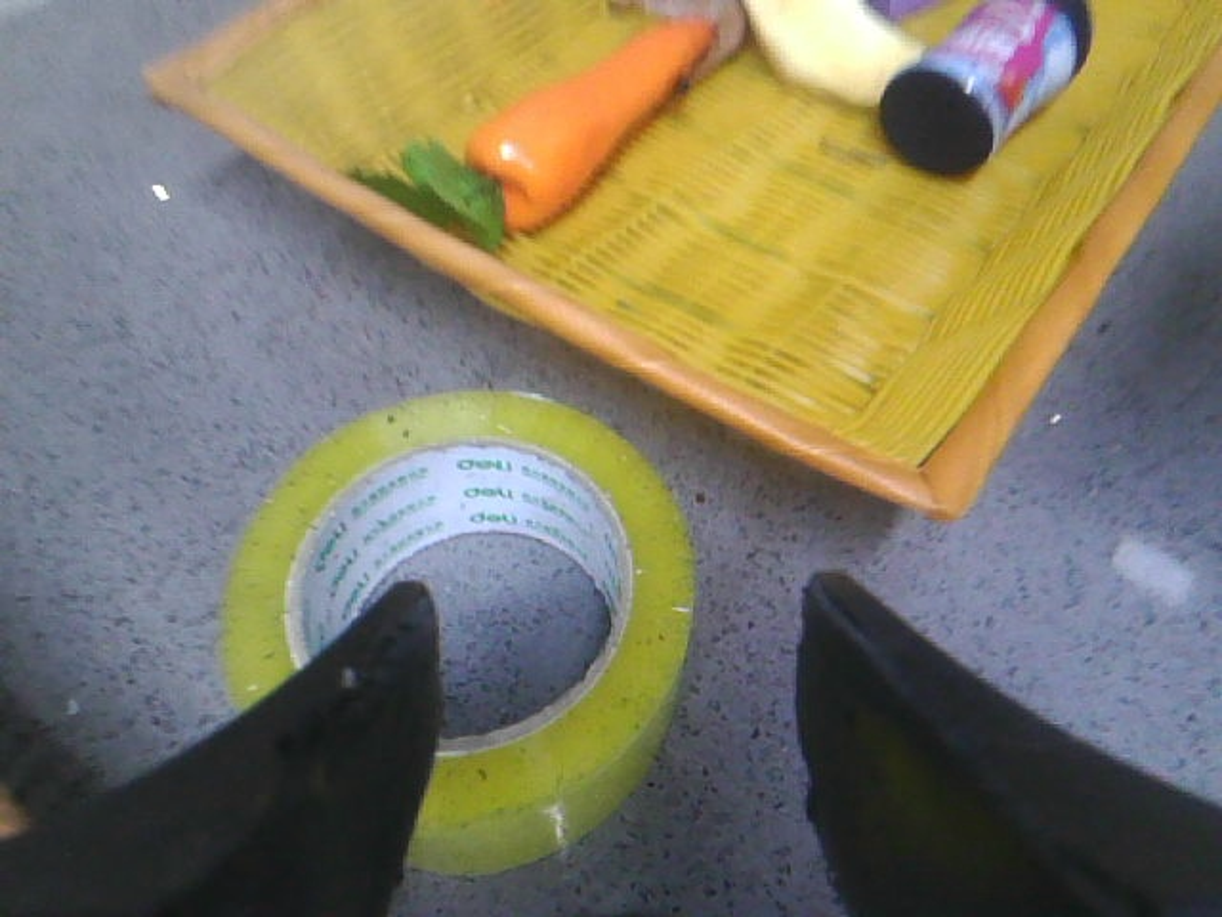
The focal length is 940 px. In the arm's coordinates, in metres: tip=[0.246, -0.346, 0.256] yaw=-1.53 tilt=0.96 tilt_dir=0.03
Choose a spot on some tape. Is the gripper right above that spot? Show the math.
Tape: pixel (659, 575)
Spot straight below the gripper: (583, 883)
Error right in the image ≈ 0.015 m
Error up in the image ≈ 0.057 m
Image right, in the arm's axes = (cos(yaw), sin(yaw)) = (cos(-1.53), sin(-1.53)) = (0.041, -0.999)
Image up, in the arm's axes = (-sin(yaw), cos(yaw)) = (0.999, 0.041)
Move = error right × image right + error up × image up = 0.015 × (0.041, -0.999) + 0.057 × (0.999, 0.041) = (0.058, -0.013) m
Target = tip + move = (0.246, -0.346) + (0.058, -0.013) = (0.304, -0.359) m
Length of the move = √(0.058² + (-0.013)²) = 0.059 m
Lined up (within 0.02 m)? 0.059 ≥ 0.02, so no
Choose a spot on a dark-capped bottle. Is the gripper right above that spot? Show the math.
Dark-capped bottle: pixel (984, 79)
Spot straight below the gripper: (583, 883)
Error right in the image ≈ 0.136 m
Error up in the image ≈ 0.255 m
Image right, in the arm's axes = (cos(yaw), sin(yaw)) = (cos(-1.53), sin(-1.53)) = (0.041, -0.999)
Image up, in the arm's axes = (-sin(yaw), cos(yaw)) = (0.999, 0.041)
Move = error right × image right + error up × image up = 0.136 × (0.041, -0.999) + 0.255 × (0.999, 0.041) = (0.260, -0.125) m
Target = tip + move = (0.246, -0.346) + (0.260, -0.125) = (0.506, -0.471) m
Length of the move = √(0.260² + (-0.125)²) = 0.288 m
Lined up (within 0.02 m)? 0.288 ≥ 0.02, so no
